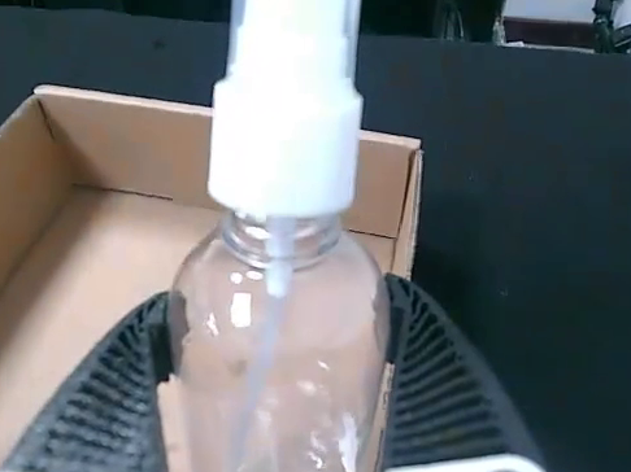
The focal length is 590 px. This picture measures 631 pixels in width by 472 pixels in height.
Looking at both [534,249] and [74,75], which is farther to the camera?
[74,75]

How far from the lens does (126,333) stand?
0.370ft

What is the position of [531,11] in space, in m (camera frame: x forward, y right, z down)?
(1.503, 0.553, -0.577)

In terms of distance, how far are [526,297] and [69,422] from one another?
0.174m

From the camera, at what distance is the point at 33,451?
0.085 metres

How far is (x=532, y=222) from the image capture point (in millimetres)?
243

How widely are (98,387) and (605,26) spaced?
151.4 centimetres

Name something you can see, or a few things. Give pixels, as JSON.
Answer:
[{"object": "capped bottle", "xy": [281, 432]}]

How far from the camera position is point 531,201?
9.84 inches

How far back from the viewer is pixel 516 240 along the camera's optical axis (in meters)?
0.237

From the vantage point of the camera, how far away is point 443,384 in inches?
3.96

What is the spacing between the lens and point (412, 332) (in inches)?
4.47

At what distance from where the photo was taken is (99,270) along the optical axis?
23.5cm

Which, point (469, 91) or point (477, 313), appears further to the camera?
point (469, 91)

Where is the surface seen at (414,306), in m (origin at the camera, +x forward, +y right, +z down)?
(0.120, 0.020, 0.014)

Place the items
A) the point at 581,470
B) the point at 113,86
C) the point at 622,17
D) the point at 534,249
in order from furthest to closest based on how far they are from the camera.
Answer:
the point at 622,17, the point at 113,86, the point at 534,249, the point at 581,470

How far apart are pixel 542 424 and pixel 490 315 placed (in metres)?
0.041

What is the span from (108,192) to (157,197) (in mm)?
23
